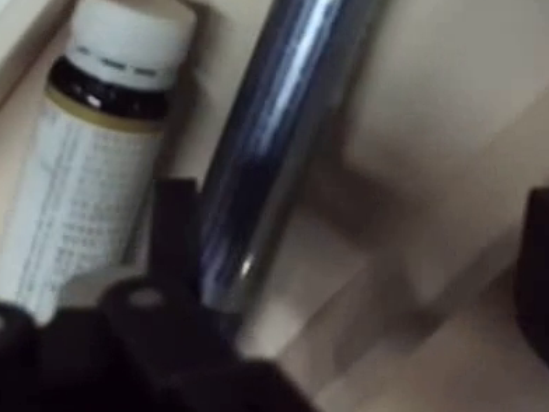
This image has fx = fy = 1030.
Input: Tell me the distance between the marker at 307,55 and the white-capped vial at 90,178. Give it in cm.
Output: Roughly 4.5 cm.
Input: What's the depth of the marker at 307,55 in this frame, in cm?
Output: Roughly 18.0 cm.
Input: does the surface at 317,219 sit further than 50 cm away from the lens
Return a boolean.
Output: False
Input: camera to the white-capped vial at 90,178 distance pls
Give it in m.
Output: Roughly 0.186 m.
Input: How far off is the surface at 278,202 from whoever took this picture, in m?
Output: Roughly 0.190 m.
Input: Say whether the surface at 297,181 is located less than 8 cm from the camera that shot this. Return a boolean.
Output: False
